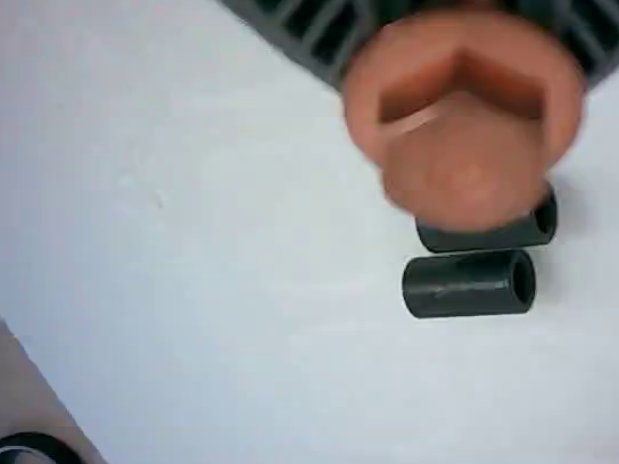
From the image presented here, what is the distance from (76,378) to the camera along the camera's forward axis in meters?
0.21

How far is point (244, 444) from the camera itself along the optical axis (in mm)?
211

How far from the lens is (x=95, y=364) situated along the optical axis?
0.21 m

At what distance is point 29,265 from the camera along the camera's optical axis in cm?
21.3

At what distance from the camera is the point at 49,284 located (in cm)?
21.3

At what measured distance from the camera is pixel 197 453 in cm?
21.0

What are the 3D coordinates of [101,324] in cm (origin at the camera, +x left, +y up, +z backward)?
(8.4, -3.8, -21.3)

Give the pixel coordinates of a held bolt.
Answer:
[462, 124]

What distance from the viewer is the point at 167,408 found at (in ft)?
0.70

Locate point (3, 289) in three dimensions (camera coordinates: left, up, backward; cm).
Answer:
(12.2, -2.3, -21.0)

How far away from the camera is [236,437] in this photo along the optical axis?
0.21 meters
